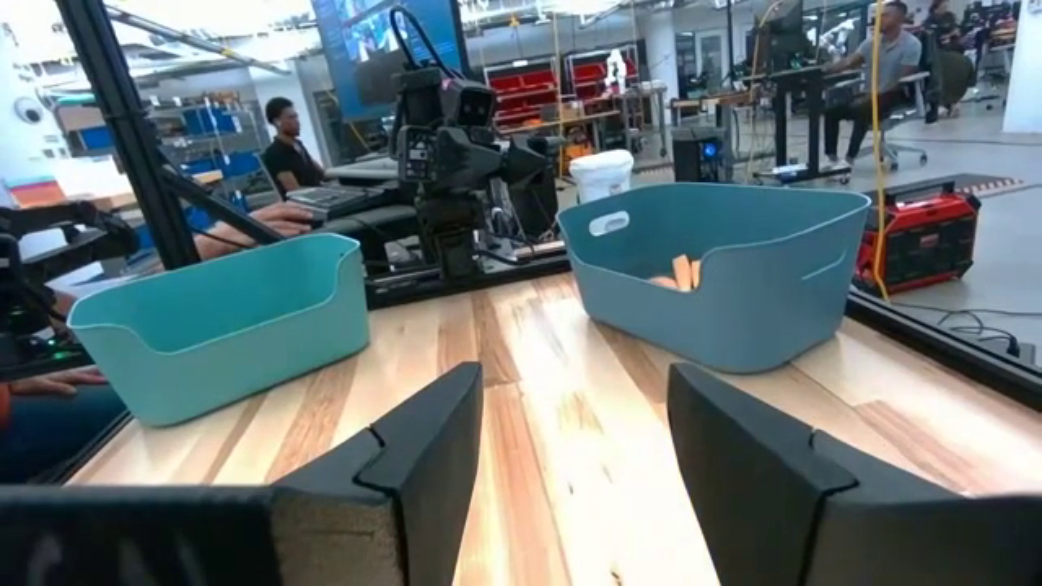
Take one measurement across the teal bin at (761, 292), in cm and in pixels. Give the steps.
Real span: about 25.1 cm
Edge pixels: (574, 269), (848, 285)
Span in the image = sqrt((848 - 574)^2 + (285 - 269)^2) = 274 px
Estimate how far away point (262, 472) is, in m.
0.40
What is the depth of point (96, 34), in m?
0.60
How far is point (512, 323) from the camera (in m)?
0.60
